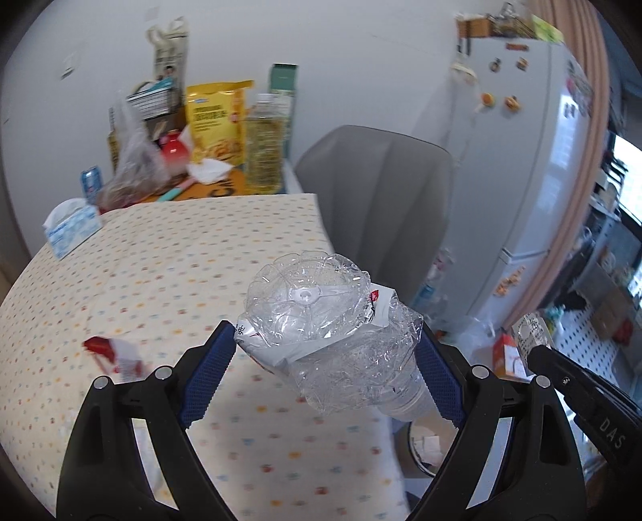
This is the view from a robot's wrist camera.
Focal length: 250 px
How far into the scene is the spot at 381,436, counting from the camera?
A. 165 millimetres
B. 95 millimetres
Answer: A
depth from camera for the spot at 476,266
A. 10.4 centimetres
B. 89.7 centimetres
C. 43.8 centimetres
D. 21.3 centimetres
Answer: B
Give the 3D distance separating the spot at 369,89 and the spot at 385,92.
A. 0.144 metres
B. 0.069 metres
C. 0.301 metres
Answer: B
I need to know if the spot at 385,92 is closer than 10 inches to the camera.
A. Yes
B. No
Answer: B
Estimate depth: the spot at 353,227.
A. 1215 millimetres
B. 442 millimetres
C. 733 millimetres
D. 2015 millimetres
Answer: C
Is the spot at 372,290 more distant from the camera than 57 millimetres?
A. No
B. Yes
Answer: B
